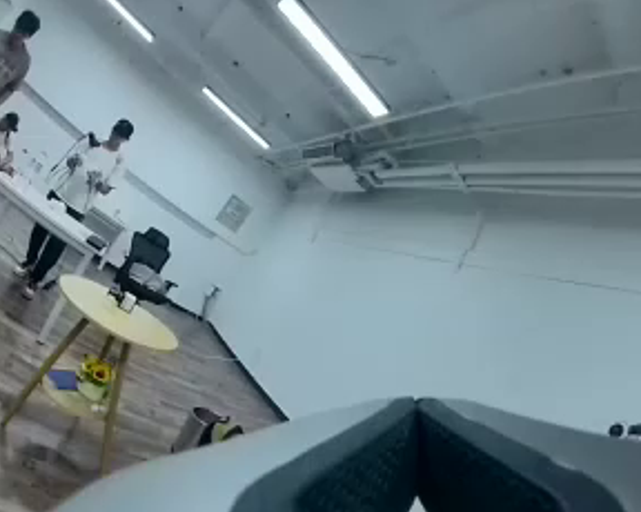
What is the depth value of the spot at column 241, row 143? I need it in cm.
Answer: 659.6 centimeters, roughly.
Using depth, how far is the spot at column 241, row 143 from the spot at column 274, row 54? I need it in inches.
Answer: I get 102.9 inches.
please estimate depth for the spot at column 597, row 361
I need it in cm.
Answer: I'd estimate 179.4 centimeters.
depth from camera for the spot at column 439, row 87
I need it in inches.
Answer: Roughly 130.4 inches.
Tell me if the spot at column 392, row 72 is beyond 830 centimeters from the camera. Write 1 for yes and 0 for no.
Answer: 0
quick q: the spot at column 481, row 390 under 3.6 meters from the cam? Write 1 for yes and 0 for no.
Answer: 1
